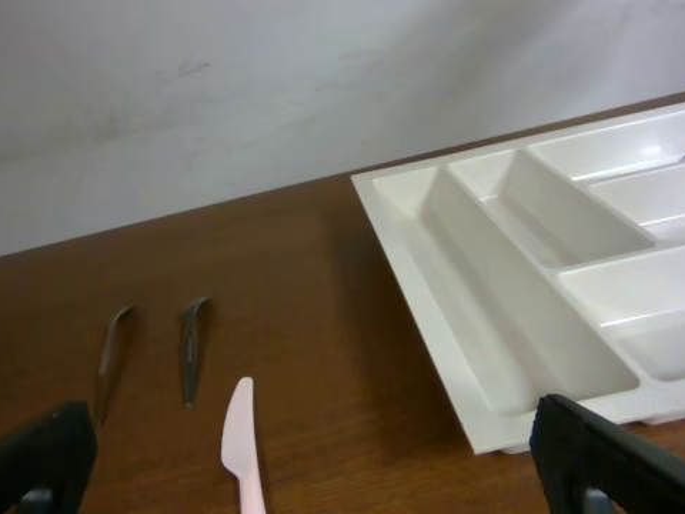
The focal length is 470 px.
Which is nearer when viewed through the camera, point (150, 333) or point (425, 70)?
point (150, 333)

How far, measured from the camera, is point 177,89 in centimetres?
52.4

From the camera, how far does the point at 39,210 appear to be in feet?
1.822

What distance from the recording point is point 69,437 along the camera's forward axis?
0.083 metres

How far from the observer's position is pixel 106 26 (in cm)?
47.8

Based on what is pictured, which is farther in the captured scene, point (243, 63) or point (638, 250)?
point (243, 63)

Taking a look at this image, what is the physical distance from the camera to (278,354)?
35.3 cm

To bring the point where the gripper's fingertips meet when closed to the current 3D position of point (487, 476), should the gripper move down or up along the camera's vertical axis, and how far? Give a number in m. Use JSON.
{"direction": "down", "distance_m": 0.084}

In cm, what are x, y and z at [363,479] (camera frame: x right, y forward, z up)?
(1.1, 26.1, -12.5)

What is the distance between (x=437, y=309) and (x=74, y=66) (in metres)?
0.469

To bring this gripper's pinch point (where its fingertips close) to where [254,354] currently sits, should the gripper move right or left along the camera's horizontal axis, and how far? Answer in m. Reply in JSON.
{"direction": "left", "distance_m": 0.062}

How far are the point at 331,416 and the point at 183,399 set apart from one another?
11.2 centimetres

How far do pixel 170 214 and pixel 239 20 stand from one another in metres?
0.252

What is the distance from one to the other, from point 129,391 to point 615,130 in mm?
520

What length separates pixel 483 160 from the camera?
1.565ft

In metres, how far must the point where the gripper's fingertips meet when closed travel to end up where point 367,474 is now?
0.191

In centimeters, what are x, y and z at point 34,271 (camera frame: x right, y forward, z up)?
(-36.6, 52.8, -1.8)

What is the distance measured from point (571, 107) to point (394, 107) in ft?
0.826

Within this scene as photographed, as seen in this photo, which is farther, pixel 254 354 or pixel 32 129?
pixel 32 129

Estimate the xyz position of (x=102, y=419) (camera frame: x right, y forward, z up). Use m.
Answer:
(-0.175, 0.325, -0.118)

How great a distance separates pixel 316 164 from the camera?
0.608m

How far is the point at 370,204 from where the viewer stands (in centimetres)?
42.9

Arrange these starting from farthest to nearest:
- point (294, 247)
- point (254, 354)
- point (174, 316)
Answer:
point (294, 247) → point (174, 316) → point (254, 354)

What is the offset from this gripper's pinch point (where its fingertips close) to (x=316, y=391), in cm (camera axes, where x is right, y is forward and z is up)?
(-1.2, 22.3, -5.9)

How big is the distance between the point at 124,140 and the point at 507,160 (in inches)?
17.05

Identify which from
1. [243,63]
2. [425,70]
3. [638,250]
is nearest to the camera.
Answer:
[638,250]

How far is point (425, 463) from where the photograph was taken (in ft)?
0.864
